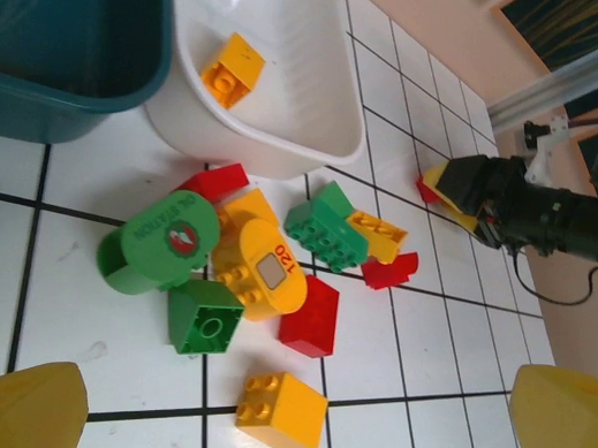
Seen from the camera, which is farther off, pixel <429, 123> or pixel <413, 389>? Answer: Pixel <429, 123>
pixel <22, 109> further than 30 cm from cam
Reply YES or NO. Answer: NO
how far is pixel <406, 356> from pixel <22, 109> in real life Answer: Roughly 34.5 cm
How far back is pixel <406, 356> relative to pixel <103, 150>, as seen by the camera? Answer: Roughly 14.5 cm
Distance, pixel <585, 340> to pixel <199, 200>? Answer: Roughly 66.1 cm
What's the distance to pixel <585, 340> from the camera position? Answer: Roughly 67.4 cm
